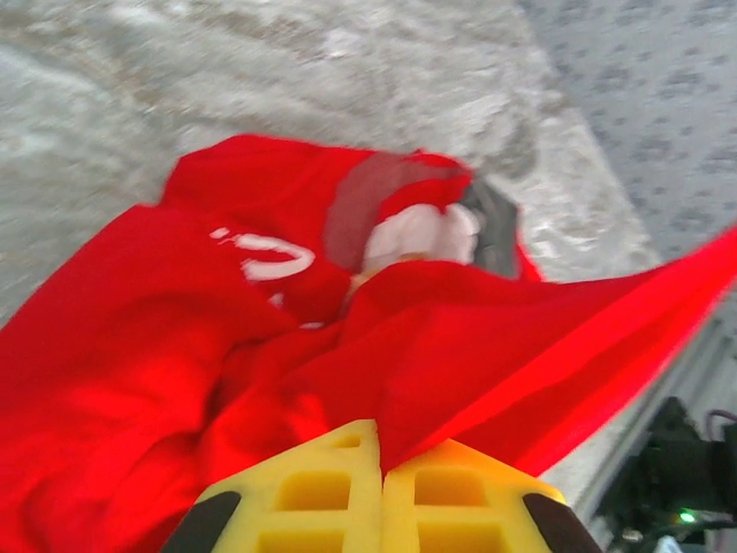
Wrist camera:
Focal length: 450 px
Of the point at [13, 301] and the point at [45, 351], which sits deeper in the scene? The more distant is the point at [13, 301].
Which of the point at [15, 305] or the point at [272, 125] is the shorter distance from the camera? The point at [15, 305] is in front.
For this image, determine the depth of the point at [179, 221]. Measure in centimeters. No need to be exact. Somewhere near 22 cm.
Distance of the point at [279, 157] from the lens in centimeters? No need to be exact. Roughly 32 cm from the viewpoint.
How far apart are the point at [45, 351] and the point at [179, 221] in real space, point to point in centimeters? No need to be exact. About 8 cm, straight-line.
